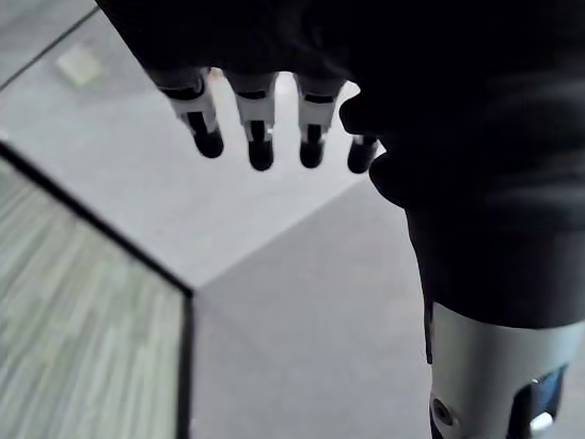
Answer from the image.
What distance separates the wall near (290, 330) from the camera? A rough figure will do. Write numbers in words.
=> Thirty-five inches
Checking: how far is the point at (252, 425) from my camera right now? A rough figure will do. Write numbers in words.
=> Thirty inches
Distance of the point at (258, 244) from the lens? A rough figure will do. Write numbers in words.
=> Fifty-one inches
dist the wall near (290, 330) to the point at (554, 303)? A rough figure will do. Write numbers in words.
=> Thirty-five inches
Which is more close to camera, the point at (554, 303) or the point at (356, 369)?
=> The point at (554, 303)
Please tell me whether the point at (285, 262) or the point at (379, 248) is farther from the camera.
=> The point at (285, 262)
